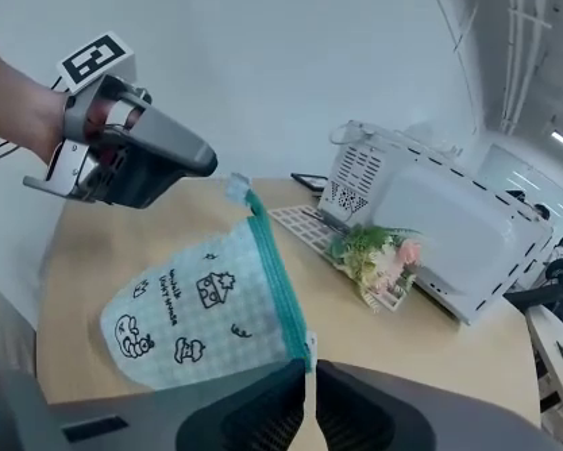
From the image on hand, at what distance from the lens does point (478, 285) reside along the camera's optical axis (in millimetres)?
254

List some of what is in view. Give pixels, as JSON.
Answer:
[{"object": "teal tape", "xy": [276, 274]}]

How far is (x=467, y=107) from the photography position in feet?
6.099

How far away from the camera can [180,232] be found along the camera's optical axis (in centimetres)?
36.5

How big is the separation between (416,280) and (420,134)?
58.75 inches

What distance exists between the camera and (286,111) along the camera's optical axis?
32.27 inches

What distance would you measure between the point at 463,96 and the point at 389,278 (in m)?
2.824

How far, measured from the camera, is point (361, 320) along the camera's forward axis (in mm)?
272

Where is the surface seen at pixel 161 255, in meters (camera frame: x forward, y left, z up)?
(0.304, 0.192, -0.043)

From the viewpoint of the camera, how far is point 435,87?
1288 mm

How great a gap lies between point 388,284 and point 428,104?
1.857m

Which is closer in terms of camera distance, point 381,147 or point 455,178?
point 455,178

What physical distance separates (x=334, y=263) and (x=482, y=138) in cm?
525.4

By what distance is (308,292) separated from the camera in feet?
1.000

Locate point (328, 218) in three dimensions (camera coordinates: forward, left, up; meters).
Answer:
(0.529, -0.123, 0.021)

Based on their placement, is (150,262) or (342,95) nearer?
(150,262)

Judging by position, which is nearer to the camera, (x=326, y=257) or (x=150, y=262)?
(x=150, y=262)

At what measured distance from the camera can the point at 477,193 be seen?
25.5 centimetres
